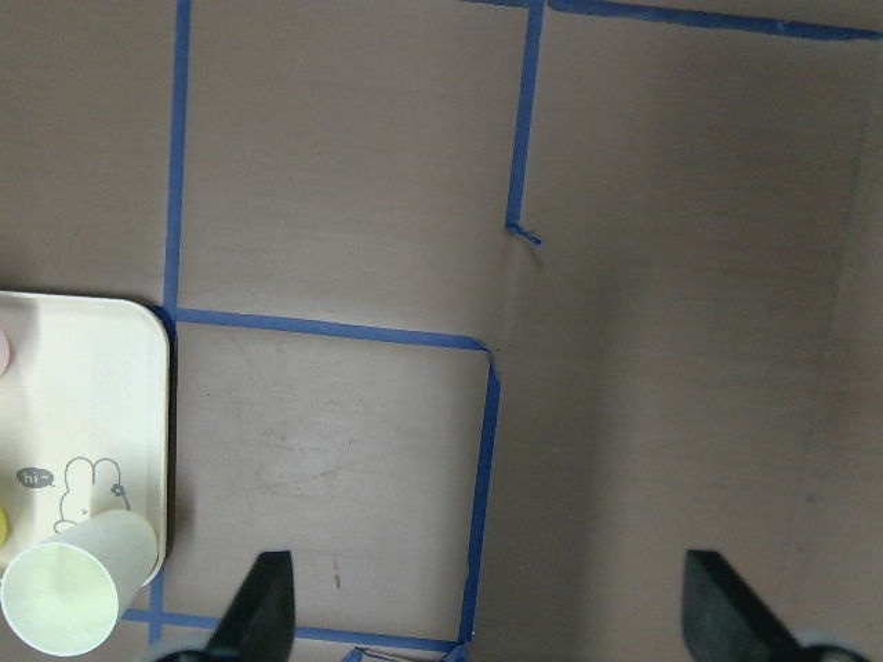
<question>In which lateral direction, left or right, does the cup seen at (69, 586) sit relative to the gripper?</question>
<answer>left</answer>
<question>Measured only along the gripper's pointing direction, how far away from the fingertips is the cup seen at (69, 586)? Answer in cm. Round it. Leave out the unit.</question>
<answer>28</answer>
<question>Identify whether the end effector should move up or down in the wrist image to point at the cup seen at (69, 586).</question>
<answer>down</answer>
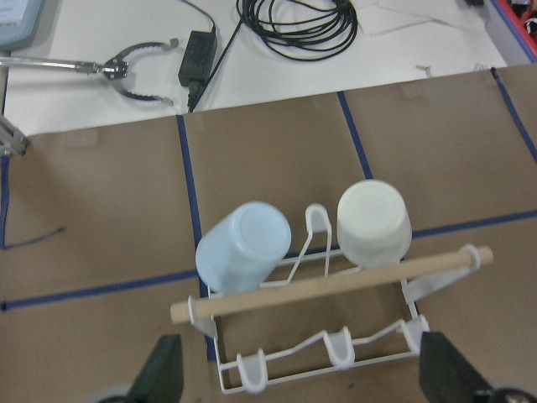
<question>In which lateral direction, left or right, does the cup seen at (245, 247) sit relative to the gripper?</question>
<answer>left</answer>
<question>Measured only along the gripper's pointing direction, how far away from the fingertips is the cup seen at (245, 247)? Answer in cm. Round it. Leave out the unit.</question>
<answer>16</answer>
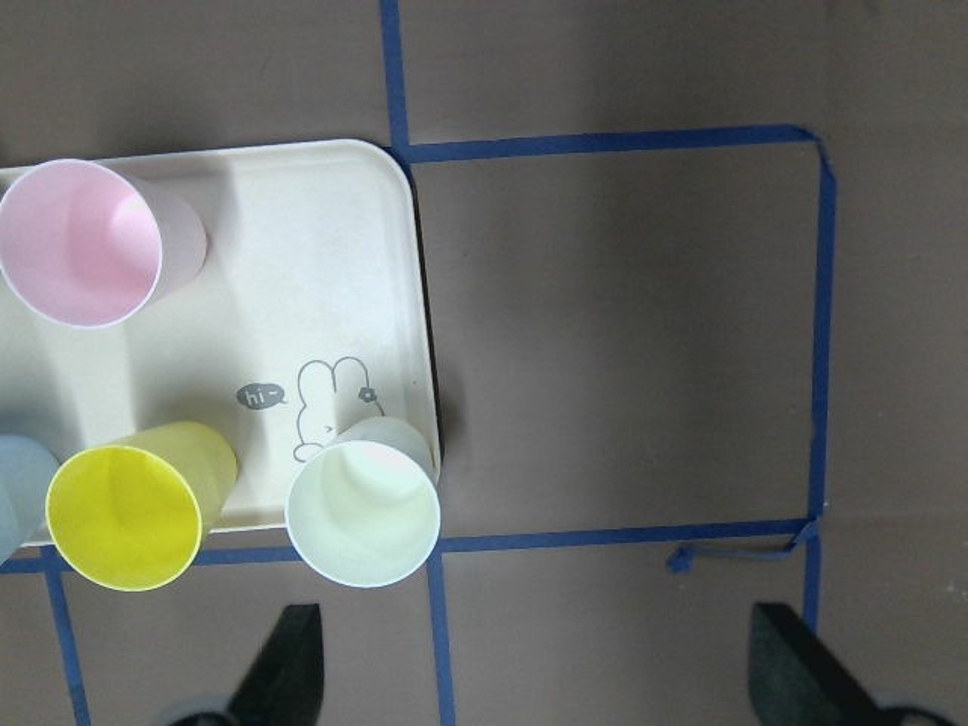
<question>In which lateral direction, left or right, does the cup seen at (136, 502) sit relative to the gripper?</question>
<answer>left</answer>
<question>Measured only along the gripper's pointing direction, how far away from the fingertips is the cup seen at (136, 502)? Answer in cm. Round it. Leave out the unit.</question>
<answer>23</answer>
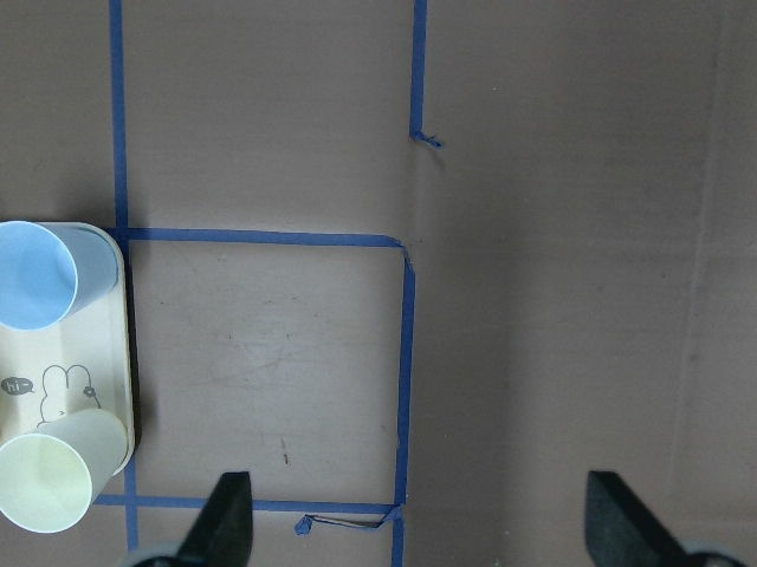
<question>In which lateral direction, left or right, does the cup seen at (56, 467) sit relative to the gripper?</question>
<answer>left</answer>
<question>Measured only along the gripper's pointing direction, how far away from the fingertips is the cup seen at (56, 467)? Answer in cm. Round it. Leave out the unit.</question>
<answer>28</answer>
